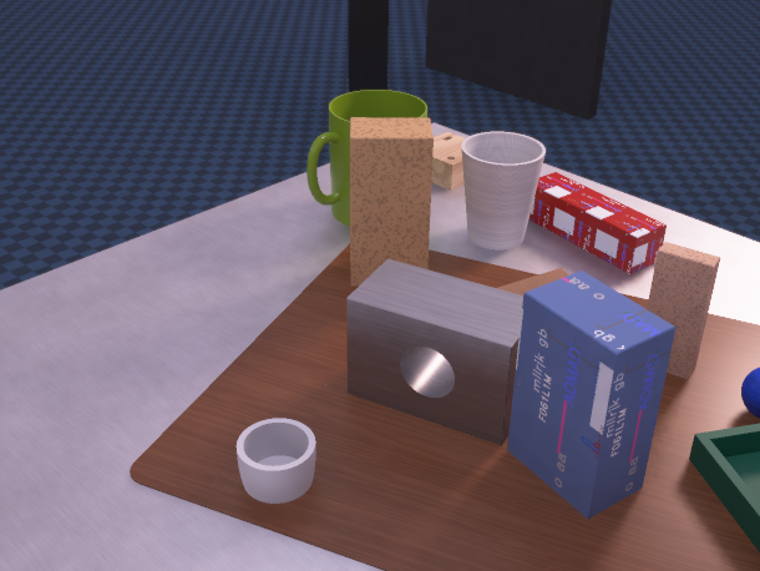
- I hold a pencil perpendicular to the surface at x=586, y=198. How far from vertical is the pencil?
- 0 deg
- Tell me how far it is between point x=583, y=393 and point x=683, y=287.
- 7 inches
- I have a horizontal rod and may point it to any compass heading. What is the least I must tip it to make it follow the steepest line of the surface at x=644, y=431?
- 90 deg
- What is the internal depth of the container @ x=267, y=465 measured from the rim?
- 1 inch
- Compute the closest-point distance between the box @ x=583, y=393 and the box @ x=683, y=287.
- 4 inches
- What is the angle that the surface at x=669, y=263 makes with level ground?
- 90 deg
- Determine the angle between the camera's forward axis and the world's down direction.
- 58 deg
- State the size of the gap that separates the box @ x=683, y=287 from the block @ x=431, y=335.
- 4 inches
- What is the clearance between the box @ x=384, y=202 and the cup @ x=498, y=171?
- 2 inches
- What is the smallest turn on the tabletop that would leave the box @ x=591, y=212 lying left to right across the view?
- 53 deg
